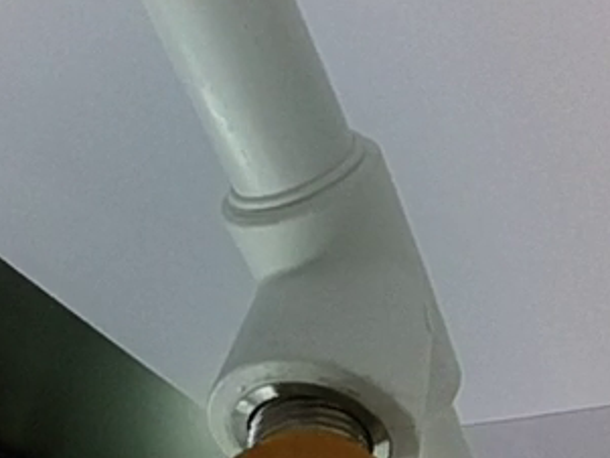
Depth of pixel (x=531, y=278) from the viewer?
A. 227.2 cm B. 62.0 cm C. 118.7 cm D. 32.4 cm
B
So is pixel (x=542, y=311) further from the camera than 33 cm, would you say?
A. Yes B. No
A
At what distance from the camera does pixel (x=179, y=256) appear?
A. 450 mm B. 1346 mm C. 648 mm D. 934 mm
C
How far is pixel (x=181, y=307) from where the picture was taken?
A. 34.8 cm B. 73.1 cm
B
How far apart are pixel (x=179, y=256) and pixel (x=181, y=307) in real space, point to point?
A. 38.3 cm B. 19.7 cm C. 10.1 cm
C
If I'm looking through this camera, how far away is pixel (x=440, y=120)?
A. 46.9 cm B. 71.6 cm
A
